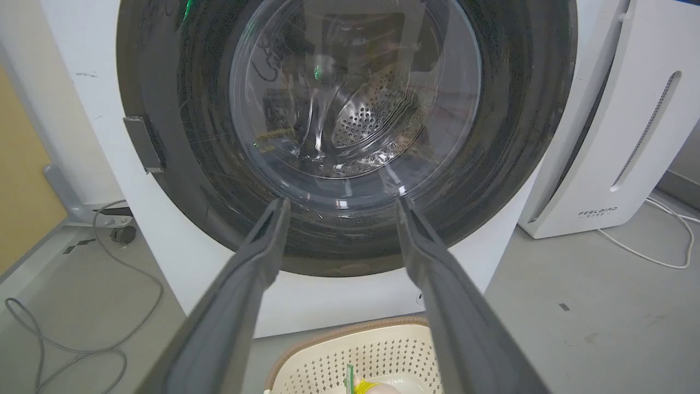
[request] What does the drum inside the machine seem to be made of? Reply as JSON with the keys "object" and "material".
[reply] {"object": "drum", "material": "metal"}
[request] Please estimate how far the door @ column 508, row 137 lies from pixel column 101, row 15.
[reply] About 0.454 meters.
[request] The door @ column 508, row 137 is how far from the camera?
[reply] About 0.333 meters.
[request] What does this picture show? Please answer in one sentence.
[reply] A two-fingered gripper is held in front of a white front-loading washing machine with a round, dark-rimmed door, and a light-coloured basket sits on the floor below.
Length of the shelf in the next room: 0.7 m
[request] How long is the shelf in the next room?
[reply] 0.7 m
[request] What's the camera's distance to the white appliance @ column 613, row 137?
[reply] About 0.610 meters.
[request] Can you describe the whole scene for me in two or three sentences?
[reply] A white front-loading machine with a round glass door stands on a grey floor, with two grey gripper fingers reaching towards it. A cream basket with small holes sits in front of it, holding something yellow and something green. A white appliance stands to the right, and cables lie on the floor on both sides.
